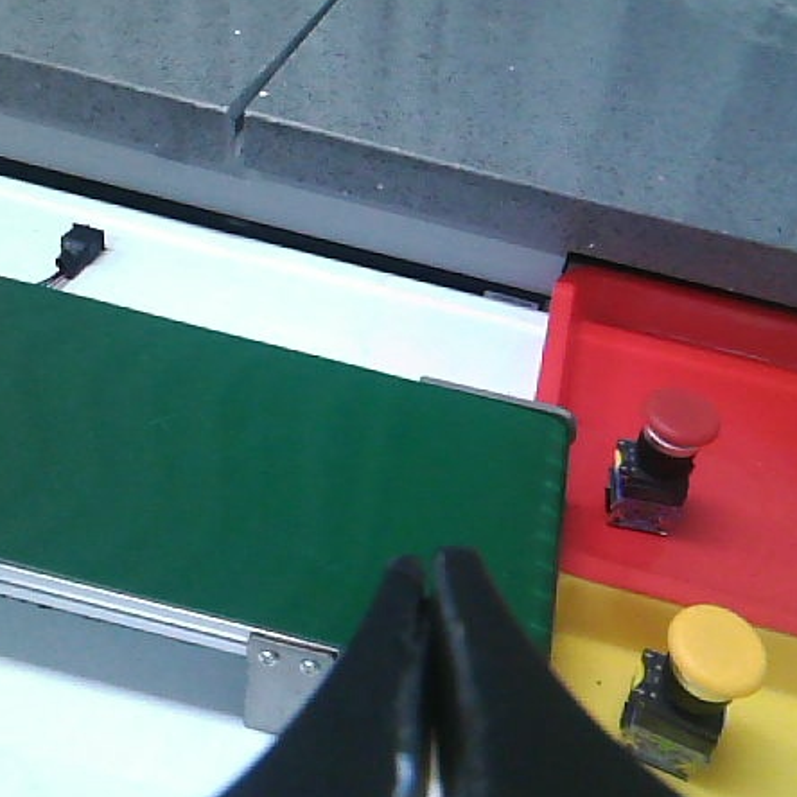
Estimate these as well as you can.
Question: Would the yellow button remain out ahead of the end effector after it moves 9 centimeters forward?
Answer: yes

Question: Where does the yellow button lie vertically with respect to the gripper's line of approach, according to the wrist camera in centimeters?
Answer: down by 14.3 centimeters

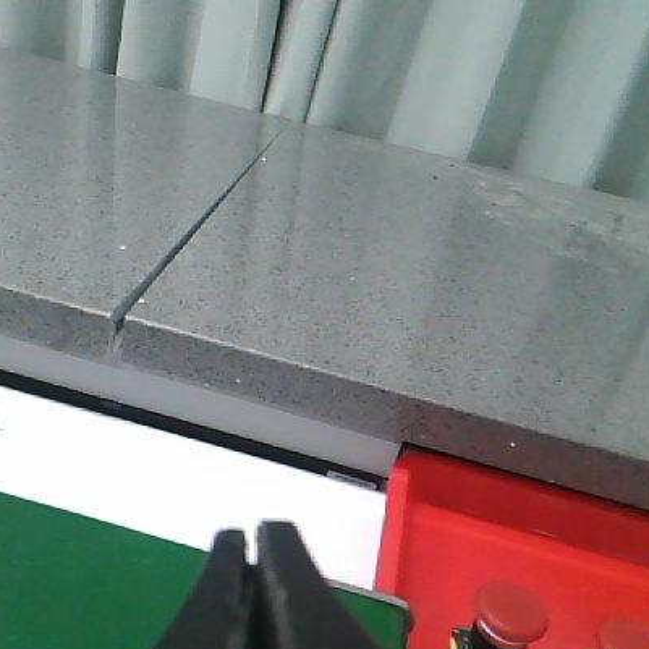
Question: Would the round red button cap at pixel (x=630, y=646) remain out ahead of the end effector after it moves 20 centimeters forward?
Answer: yes

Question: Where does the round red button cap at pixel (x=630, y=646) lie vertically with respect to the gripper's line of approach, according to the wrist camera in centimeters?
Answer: down by 20.5 centimeters

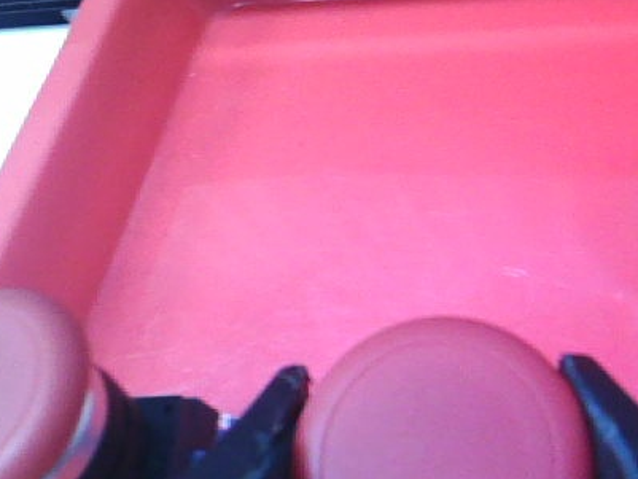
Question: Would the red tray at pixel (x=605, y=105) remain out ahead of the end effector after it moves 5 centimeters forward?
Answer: yes

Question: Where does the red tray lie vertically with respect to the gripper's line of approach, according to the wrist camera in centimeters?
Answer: up by 2.0 centimeters

